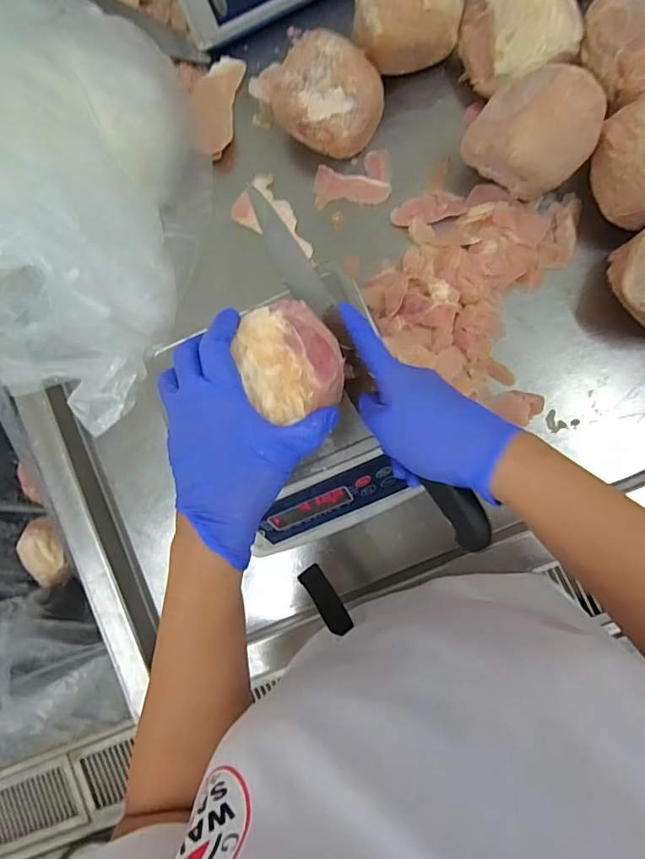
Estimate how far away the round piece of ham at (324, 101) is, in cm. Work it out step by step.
Edge pixels: (287, 51), (368, 144)
Physical span ≈ 14.1 cm
Apparent span = √((368 − 287)² + (144 − 51)²) = 123 px
Focal length ≈ 490 px
Depth = focal length × physical span ÷ apparent span = 490 × 14.1 ÷ 123 = 56.2 cm
